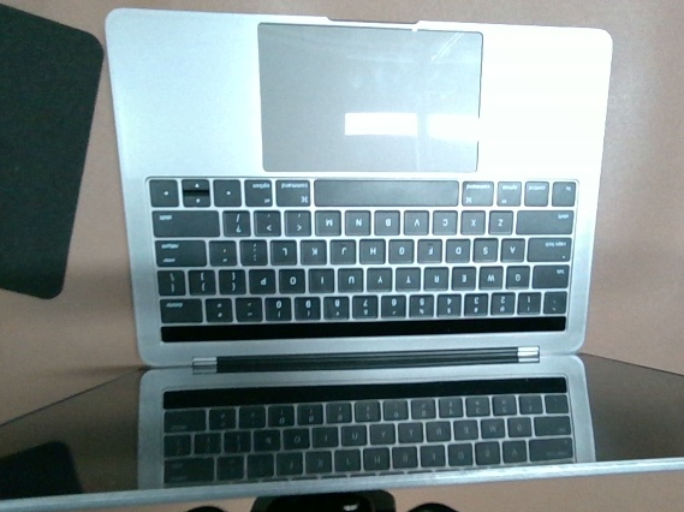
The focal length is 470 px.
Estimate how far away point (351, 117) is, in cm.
28.2
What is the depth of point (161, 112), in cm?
27.0
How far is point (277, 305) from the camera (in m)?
0.300
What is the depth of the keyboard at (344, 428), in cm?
19.1
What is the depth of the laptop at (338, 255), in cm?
30.7
